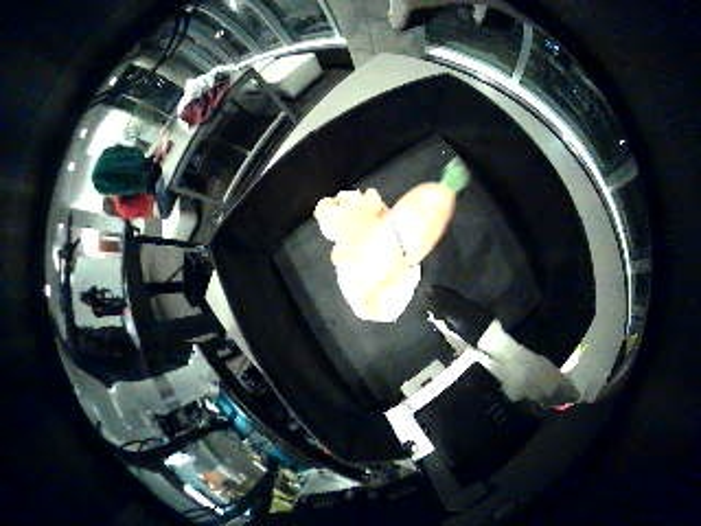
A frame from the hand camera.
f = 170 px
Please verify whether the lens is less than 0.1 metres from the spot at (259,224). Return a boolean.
false

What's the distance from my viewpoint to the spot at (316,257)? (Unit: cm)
28.3 centimetres, roughly.

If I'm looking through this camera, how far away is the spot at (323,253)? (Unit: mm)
About 280 millimetres.

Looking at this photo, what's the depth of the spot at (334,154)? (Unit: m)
Its depth is about 0.189 metres.

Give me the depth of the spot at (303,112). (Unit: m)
Roughly 1.138 metres.

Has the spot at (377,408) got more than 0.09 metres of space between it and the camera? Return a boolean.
true

